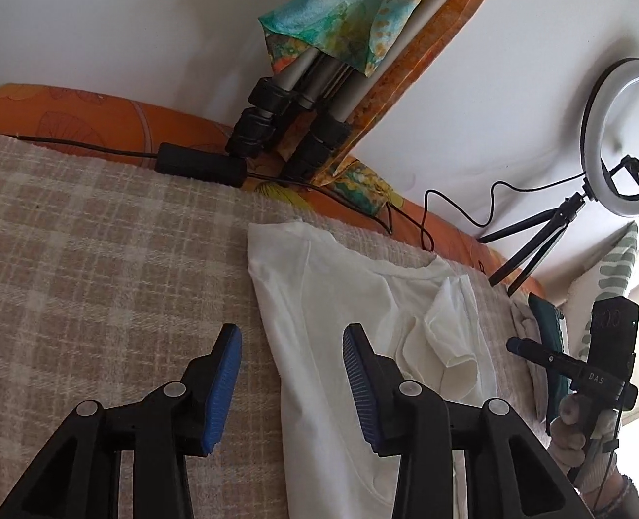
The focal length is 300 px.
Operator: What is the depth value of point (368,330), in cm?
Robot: 17.8 centimetres.
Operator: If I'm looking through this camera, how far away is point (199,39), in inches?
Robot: 6.9 inches.
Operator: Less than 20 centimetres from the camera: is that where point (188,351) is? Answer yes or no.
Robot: Yes.
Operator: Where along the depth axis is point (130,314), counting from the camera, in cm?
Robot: 12.7 centimetres.
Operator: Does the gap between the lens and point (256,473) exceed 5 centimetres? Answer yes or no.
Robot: Yes.
